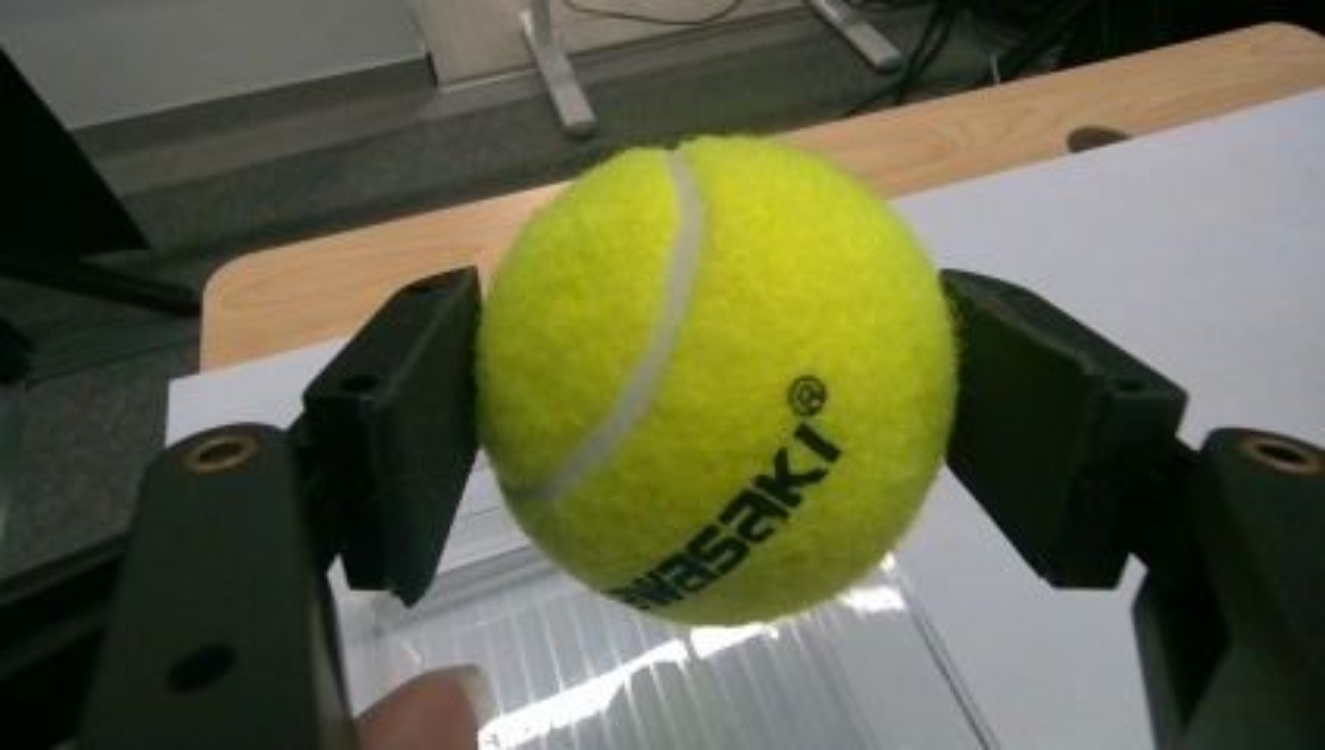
Q: What does the ball @ [714, 357] measure across? In centimetres, please. Leave out the unit.
A: 6.6
